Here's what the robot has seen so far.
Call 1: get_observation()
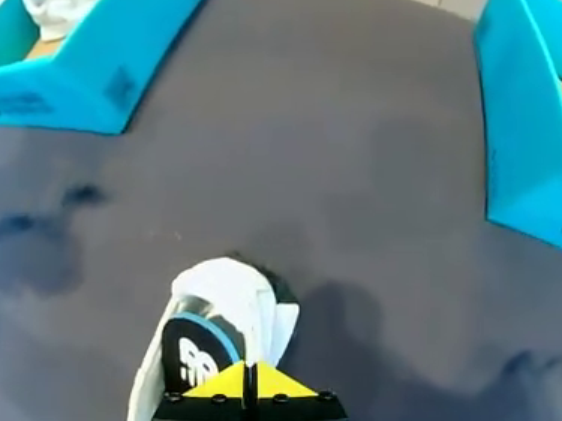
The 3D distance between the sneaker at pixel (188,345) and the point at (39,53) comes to six hundred millimetres.
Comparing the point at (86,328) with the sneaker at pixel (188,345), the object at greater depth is the point at (86,328).
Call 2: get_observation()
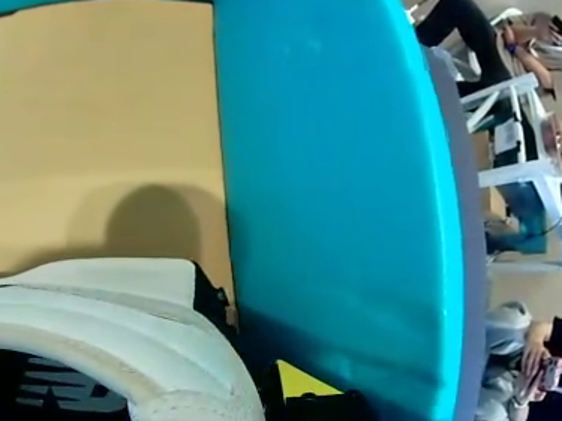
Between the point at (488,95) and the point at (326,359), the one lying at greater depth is the point at (488,95).
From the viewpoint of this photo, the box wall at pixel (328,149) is ninety-seven millimetres away.
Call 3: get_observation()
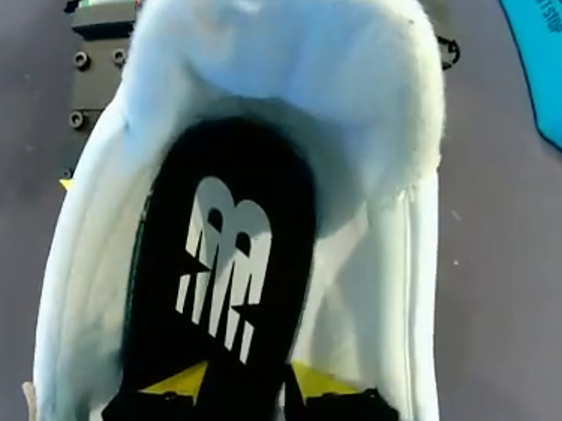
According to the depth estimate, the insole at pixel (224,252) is ninety-nine millimetres from the camera.
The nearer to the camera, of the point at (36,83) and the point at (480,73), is the point at (36,83).
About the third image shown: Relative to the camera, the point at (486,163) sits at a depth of one hundred seventy-one millimetres.
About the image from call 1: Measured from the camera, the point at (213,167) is three hundred seven millimetres away.
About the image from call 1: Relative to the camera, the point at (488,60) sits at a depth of three hundred five millimetres.
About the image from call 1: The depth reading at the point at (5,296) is two hundred eighty-one millimetres.
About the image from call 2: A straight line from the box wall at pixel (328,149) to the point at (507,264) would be one thousand seven hundred nineteen millimetres long.
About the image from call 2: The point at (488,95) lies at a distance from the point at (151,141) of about one thousand two hundred twenty-four millimetres.
